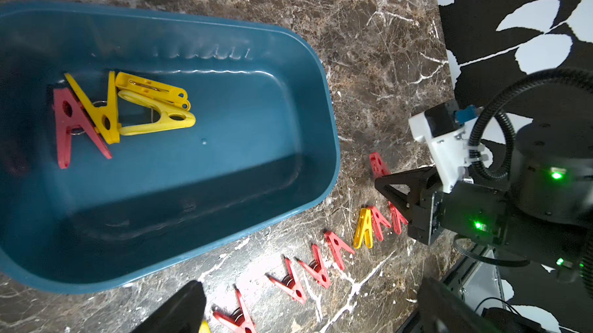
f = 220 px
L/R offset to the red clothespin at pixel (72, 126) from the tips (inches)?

Left by 7.2 in.

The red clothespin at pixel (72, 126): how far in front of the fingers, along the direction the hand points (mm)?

102 mm.

